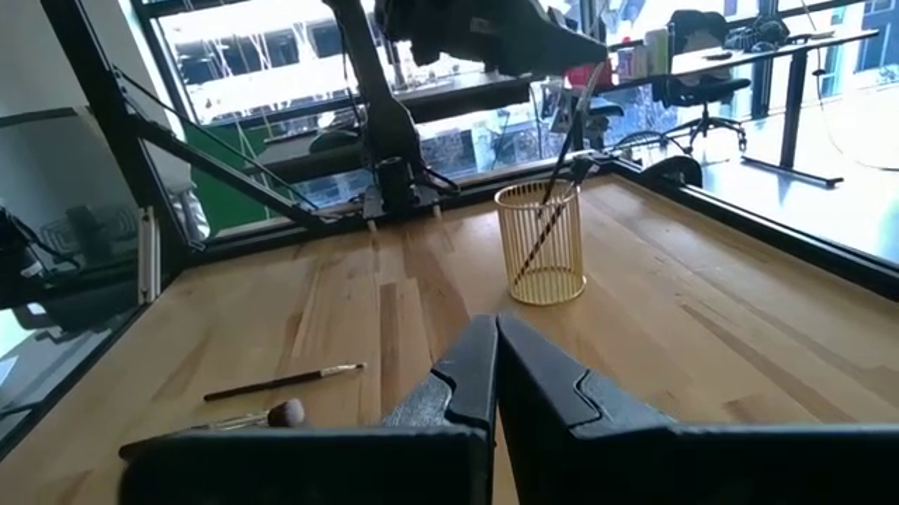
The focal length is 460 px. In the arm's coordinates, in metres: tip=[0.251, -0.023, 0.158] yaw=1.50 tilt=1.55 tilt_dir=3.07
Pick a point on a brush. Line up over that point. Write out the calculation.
Brush: at (551, 216)
Where the gripper would land: below the image
Error right in the image: about 0.061 m
Error up in the image: about 0.294 m
Image right, in the arm's axes = (cos(yaw), sin(yaw)) = (cos(1.50), sin(1.50)) = (0.071, 0.997)
Image up, in the arm's axes = (-sin(yaw), cos(yaw)) = (-0.997, 0.071)
Move = error right * image right + error up * image up = 0.061 * (0.071, 0.997) + 0.294 * (-0.997, 0.071) = (-0.289, 0.082) m
New position = tip + move = (0.251, -0.023) + (-0.289, 0.082) = (-0.038, 0.059) m
Distance to move = sqrt((-0.289)^2 + 0.082^2) = 0.300 m
Lined up already (within 0.02 m)? 0.300 >= 0.02, so no
